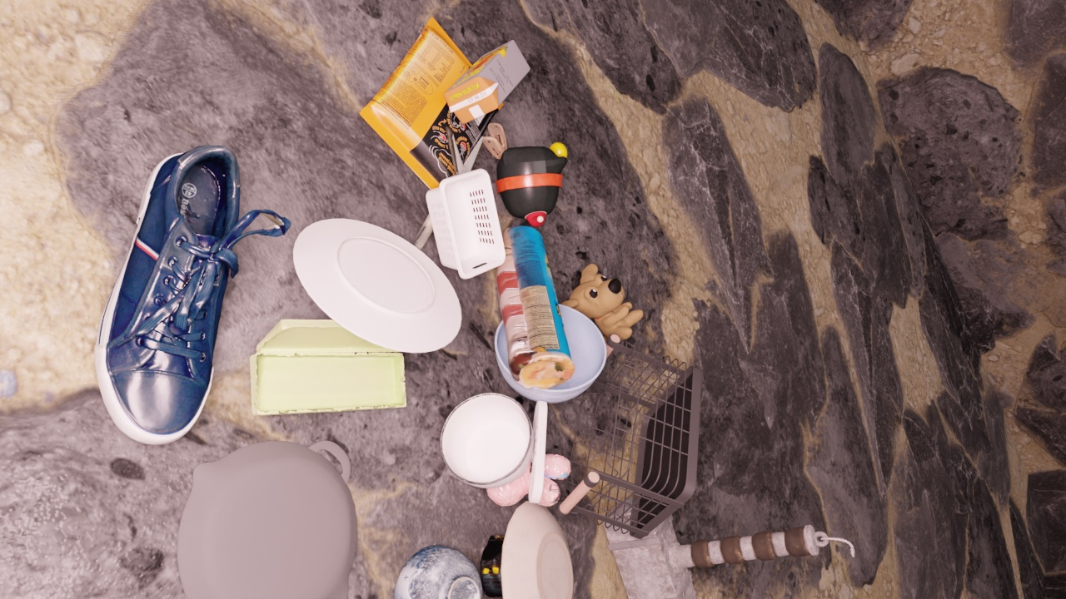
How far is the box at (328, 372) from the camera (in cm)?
84.4
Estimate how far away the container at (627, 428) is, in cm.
104.0
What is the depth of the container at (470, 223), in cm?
98.9
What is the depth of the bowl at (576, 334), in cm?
104.1
